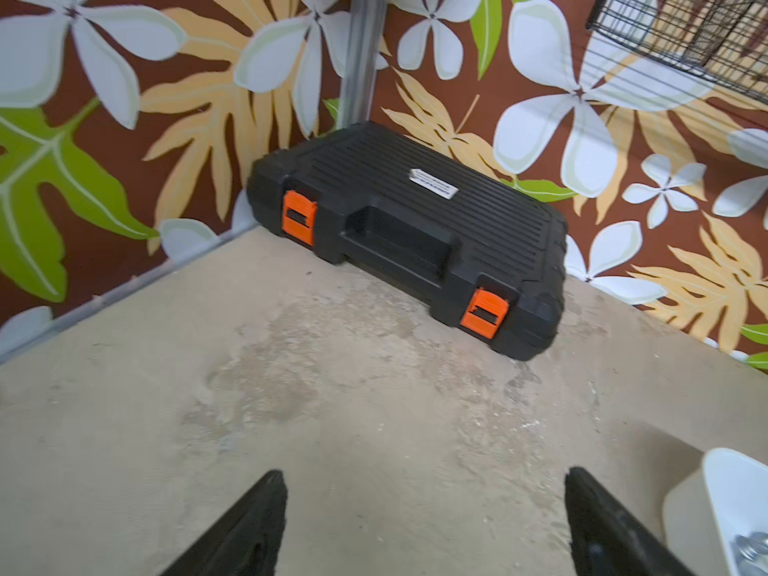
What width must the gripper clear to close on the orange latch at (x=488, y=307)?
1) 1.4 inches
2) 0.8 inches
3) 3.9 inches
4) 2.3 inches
1)
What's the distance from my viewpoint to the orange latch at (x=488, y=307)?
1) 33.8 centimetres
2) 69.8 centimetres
1)
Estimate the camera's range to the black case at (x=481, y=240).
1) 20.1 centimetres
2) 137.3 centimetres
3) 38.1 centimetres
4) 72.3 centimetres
3)
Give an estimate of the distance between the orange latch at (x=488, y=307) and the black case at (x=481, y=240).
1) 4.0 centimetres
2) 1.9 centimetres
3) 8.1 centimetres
3)
